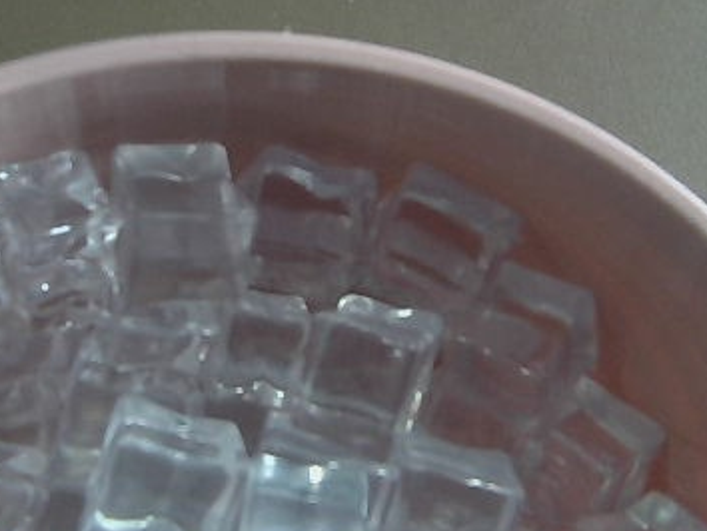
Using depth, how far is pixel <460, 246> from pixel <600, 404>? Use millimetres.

44

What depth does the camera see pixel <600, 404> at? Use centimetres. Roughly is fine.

19

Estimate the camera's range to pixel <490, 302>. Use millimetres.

178

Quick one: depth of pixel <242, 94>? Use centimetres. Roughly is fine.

14

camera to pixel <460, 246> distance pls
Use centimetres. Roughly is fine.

17

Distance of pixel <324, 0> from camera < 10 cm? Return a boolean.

false

